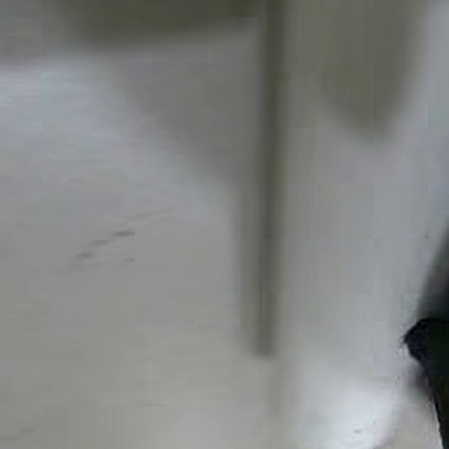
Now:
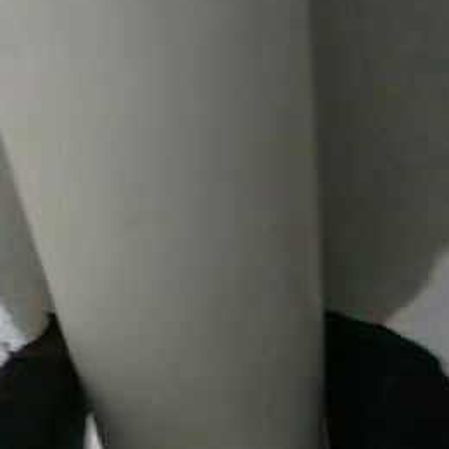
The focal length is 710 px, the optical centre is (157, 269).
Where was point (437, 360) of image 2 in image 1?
on the gripper
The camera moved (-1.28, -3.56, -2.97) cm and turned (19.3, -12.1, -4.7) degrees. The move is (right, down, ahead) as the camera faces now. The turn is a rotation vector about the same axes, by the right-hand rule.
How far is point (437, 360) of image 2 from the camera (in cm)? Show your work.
In image 1: it moves with the camera, so can't triangulate
Depth by eye ~ 7.7 cm
